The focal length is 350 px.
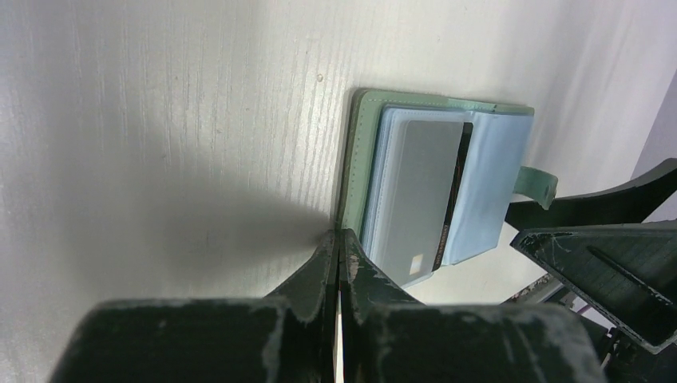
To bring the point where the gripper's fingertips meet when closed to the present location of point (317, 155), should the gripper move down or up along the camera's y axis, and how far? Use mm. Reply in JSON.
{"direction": "up", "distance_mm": 32}

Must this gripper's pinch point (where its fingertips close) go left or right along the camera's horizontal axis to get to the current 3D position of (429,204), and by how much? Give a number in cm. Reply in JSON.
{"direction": "right", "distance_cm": 4.5}

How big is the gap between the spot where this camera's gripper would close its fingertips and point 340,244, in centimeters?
2.7

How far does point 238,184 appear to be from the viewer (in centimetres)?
11.3

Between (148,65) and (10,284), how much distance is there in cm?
6.3

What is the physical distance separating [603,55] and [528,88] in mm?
135

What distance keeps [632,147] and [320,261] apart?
575mm

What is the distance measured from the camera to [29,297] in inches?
3.38

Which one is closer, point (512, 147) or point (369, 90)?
point (369, 90)

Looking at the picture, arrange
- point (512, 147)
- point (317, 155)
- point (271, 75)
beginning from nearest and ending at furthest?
point (271, 75), point (317, 155), point (512, 147)

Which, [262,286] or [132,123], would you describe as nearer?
[132,123]

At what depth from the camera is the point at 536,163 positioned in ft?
0.90

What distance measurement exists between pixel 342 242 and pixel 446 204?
83mm

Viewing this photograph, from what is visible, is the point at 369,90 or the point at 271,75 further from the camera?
the point at 369,90

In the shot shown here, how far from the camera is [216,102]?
100 mm

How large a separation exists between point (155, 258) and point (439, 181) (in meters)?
0.13

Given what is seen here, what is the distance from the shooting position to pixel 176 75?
0.09m

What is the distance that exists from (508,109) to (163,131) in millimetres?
186

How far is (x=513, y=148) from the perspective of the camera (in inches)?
8.43

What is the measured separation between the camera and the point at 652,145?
0.57 m

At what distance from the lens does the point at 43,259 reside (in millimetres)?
85

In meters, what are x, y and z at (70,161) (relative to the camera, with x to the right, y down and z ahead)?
(-0.066, -0.008, 0.082)

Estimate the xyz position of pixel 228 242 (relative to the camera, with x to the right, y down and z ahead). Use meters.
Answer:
(-0.039, 0.017, 0.118)

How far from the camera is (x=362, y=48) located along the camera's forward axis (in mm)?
128

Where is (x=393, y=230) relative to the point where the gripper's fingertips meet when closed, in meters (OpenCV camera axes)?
(0.025, -0.001, 0.012)

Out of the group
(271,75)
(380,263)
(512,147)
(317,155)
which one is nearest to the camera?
(271,75)

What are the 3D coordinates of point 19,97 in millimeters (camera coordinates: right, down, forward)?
(-70, -20, 73)
